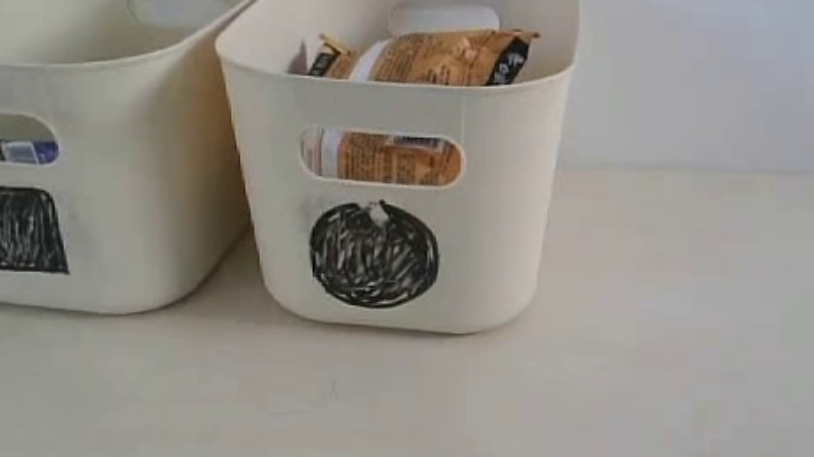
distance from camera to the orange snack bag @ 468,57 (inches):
19.7
